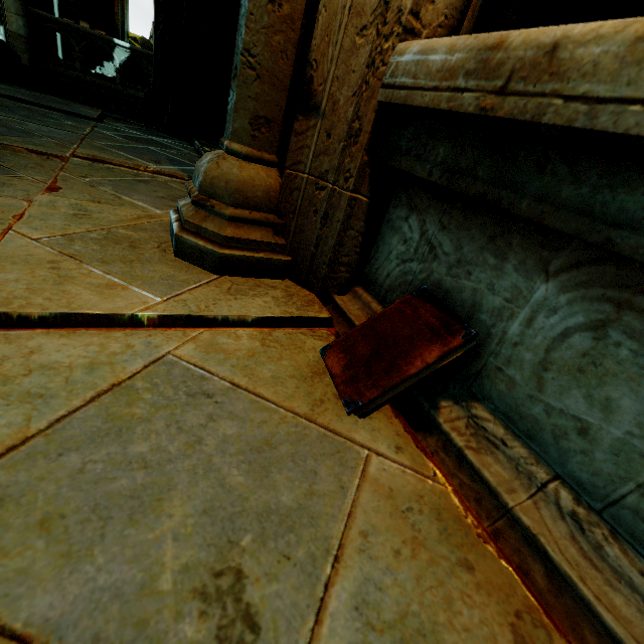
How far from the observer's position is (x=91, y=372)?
699 mm

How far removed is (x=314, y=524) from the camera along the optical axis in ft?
1.86

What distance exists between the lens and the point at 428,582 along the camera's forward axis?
1.78ft

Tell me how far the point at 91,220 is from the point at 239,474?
3.90 feet

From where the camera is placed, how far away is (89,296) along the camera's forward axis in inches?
33.8

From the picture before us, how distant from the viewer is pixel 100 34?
32.2ft

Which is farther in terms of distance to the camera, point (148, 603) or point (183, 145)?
point (183, 145)

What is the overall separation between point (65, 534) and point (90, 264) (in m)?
0.80

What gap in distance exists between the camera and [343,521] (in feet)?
1.92

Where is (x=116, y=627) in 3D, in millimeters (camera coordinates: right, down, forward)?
(-253, 375, 396)

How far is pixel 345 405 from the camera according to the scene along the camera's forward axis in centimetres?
81

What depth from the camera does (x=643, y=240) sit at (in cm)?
48

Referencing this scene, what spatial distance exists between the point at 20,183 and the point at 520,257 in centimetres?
208

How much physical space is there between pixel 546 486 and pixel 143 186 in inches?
90.2

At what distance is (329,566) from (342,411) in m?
0.35

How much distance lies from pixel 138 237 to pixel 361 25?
40.4 inches

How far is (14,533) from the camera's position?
0.44 m

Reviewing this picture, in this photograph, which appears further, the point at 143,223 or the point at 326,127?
the point at 143,223

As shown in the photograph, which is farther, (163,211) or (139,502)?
(163,211)

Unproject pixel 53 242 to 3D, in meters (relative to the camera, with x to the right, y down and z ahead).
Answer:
(-0.86, -0.26, 1.04)

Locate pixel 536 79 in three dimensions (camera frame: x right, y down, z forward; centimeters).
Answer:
(37, -42, 56)

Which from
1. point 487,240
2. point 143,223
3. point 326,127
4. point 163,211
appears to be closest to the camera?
point 487,240

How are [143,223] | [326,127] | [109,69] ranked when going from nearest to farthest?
[326,127]
[143,223]
[109,69]
